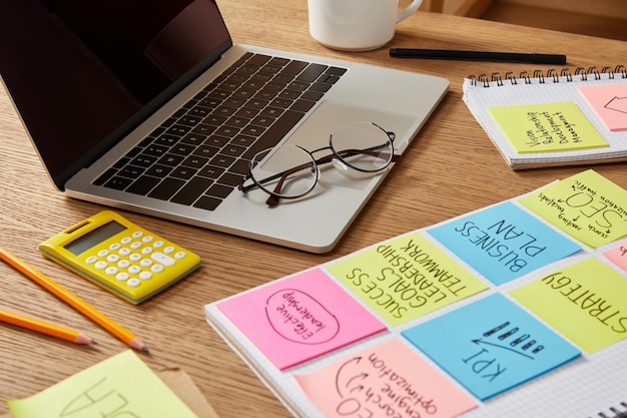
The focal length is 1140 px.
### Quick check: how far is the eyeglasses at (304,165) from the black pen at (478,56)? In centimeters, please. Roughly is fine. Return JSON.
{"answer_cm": 26}

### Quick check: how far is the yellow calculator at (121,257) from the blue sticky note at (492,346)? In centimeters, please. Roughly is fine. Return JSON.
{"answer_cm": 24}

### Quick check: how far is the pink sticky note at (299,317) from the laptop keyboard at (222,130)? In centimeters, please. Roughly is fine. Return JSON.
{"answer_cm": 23}

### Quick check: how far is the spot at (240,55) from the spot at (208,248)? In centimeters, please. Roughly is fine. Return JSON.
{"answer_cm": 29}

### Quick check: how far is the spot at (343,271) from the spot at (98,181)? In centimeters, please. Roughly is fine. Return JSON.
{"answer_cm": 20}

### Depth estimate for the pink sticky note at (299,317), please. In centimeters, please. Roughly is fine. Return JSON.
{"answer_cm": 69}

